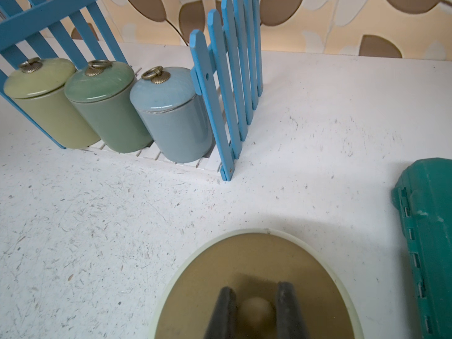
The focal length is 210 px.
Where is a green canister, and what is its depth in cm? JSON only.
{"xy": [98, 88], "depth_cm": 23.9}
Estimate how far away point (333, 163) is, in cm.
30.5
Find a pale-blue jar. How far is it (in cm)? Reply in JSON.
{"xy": [166, 101], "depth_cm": 22.1}
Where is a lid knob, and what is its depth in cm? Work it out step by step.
Pixel: (156, 74)
Edge pixels: (145, 79), (167, 71)
Apparent span = √((167 - 145)² + (79 - 71)²) = 23 px
Actual span ≈ 2.5 cm
Distance = focal length · actual span / apparent span = 210 · 2.5 / 23 = 22.8 cm
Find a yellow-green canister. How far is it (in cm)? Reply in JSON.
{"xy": [34, 85], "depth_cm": 24.5}
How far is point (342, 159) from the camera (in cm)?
30.8
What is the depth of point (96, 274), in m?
0.23
